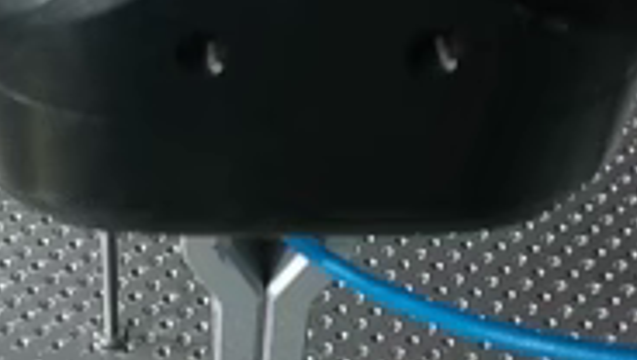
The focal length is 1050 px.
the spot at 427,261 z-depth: 654mm.
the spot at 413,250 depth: 660mm.
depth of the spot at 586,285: 655mm.
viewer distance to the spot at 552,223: 696mm.
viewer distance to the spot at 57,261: 616mm.
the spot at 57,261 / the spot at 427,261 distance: 225mm.
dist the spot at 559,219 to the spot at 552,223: 6mm.
